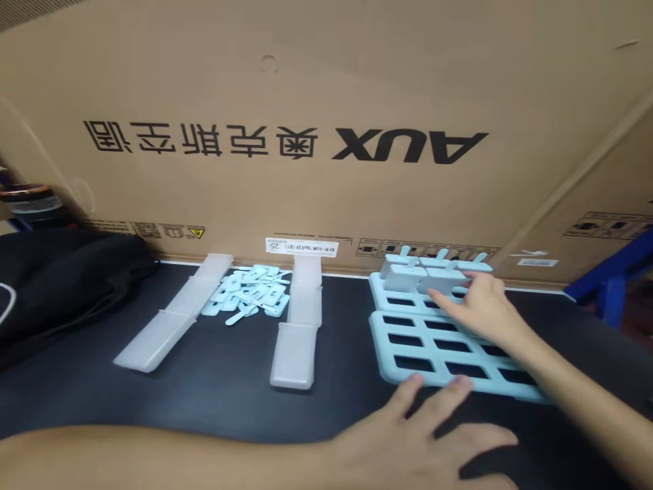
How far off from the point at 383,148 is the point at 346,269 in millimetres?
314

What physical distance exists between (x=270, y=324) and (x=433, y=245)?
347mm

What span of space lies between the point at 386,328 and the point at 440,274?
153 millimetres

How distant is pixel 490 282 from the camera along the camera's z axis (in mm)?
364

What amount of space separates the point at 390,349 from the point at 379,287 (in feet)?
0.49

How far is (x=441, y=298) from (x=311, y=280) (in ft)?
0.67

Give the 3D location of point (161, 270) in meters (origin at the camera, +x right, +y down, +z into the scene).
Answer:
(-0.357, 0.075, 0.423)

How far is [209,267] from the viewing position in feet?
1.32

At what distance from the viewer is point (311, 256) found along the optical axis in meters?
0.43

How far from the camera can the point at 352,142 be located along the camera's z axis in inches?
12.24

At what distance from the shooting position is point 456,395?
22.1 centimetres

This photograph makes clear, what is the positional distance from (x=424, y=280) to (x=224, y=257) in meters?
0.40

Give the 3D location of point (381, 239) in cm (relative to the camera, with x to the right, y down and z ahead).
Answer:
(10.1, -1.3, 42.9)

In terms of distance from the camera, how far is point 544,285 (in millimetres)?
552

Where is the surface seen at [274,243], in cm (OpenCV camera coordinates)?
(-10.6, -0.5, 42.7)

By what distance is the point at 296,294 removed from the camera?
1.177ft

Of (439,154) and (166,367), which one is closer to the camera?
(166,367)

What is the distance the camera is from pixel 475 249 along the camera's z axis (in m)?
0.45

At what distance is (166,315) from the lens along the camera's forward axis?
28.9 centimetres
